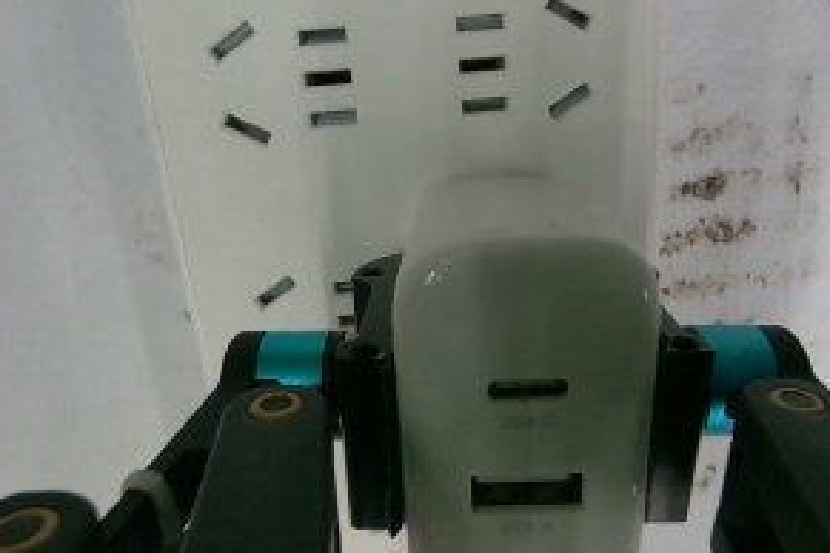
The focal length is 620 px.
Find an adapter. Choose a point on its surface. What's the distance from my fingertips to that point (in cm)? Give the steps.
Where the fingertips would meet: at (487, 343), depth ≈ 11.2 cm
Adapter: at (526, 295), depth ≈ 7.2 cm
Ahead = object depth − fingertip depth = 7.2 − 11.2 = -4.0 cm
Right of the fingertips ≈ 0.1 cm
Down from the fingertips ≈ -0.8 cm
Total distance = √(ahead² + right² + down²) = √((-4.0)² + 0.1² + (-0.8)²) = 4.1 cm
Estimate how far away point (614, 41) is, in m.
0.101
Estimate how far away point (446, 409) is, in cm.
7.7
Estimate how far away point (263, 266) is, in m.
0.110
